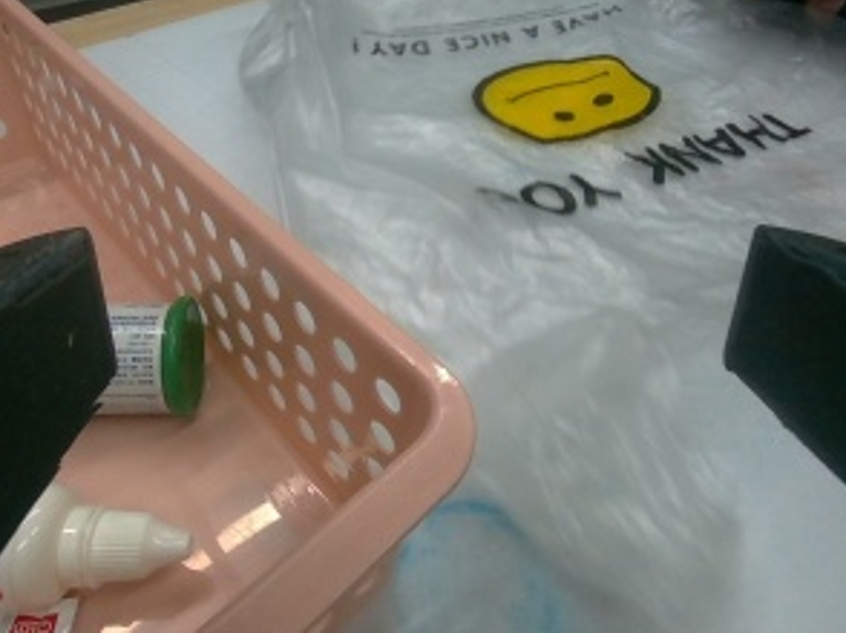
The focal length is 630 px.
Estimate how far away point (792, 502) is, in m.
0.198
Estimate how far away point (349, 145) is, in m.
0.329
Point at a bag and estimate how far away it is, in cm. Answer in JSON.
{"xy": [646, 231], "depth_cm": 28.9}
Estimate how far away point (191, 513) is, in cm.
18.5
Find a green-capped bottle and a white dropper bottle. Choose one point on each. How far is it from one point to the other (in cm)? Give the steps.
Green-capped bottle: pixel (162, 361), depth ≈ 18.4 cm
White dropper bottle: pixel (87, 548), depth ≈ 15.5 cm
Gap in the image plane ≈ 4.4 cm
Depth gap = 18.4 - 15.5 = 2.9 cm
Distance = √(gap in the image plane² + depth gap²) = √(4.4² + 2.9²) = 5.3 cm
